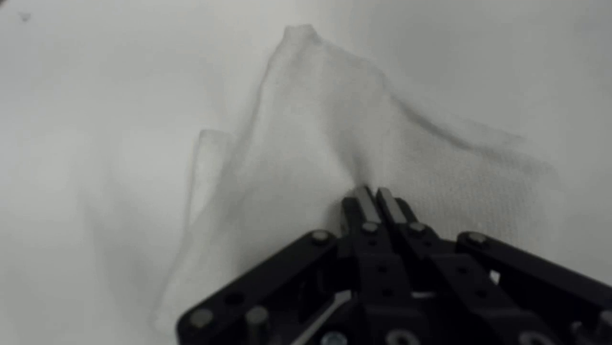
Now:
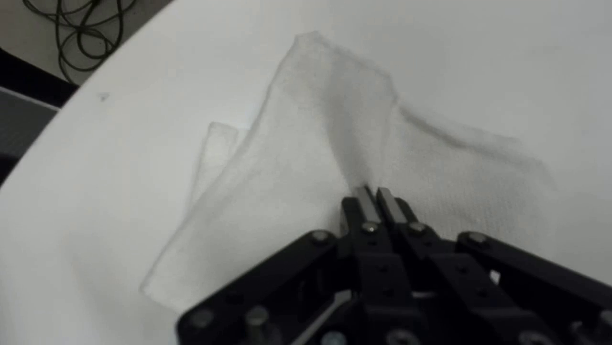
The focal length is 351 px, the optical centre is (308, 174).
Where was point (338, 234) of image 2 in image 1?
moved
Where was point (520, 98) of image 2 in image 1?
[448, 77]
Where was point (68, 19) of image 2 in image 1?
out of view
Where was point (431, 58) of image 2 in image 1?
[364, 17]
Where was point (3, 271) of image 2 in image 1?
out of view
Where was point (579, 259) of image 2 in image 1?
hidden
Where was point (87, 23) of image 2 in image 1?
out of view
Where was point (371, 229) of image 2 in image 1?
on the gripper
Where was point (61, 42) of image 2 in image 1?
out of view
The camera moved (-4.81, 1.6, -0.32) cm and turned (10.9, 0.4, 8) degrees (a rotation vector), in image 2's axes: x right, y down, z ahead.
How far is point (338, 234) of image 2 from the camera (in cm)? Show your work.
Same point in image 1: it moved, so can't triangulate
Estimated depth ≈ 17.2 cm
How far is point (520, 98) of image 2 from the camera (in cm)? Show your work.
Same point in image 1: (448, 77)
Lens distortion: small
Without the rotation = (448, 77) rotated by (-10.9, -0.4, -8) degrees = (430, 129)
Disparity in x = 430 - 520 = -90 px
Pixels from centre = 430 - 308 = 122 px
Depth = (focal length * move right - pixels from centre * move ahead) / disparity = (351 * (-4.81) - 122 * (-0.32)) / (-90) = (-1688.31 - (-39.04)) / (-90) = -1649.27 / (-90) = 18.3 cm
